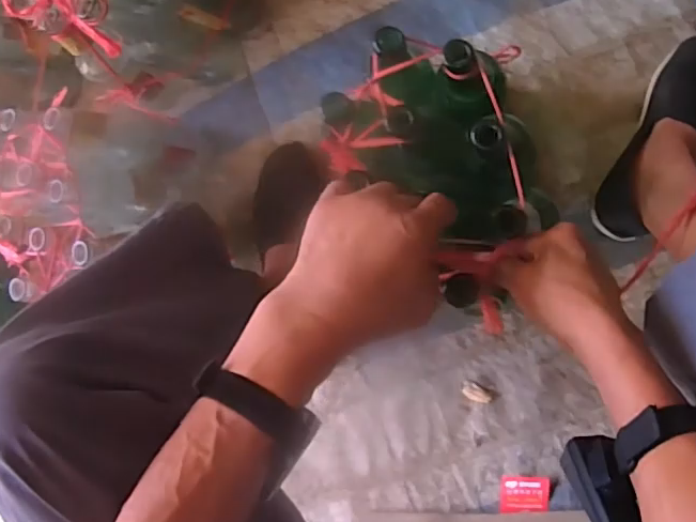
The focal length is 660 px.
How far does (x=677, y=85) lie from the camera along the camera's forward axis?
2.029 feet

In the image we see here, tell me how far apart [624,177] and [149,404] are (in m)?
0.532

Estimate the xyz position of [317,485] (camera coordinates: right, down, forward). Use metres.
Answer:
(-0.039, 0.282, 0.798)

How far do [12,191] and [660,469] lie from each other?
656 mm

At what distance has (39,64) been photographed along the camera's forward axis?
856 millimetres

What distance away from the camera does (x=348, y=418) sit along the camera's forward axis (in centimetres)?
79.3

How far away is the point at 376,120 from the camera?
540 millimetres

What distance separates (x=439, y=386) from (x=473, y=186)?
0.829ft

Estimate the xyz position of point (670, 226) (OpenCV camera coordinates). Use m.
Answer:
(0.294, -0.039, 0.556)

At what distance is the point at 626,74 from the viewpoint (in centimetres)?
69.8

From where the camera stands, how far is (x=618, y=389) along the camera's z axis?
37.6 cm

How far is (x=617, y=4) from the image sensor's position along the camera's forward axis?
69.7cm

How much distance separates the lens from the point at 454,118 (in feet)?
1.922

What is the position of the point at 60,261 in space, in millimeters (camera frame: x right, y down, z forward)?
(-291, -6, 627)

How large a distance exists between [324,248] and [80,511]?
0.723 ft

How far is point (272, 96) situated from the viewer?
840 millimetres
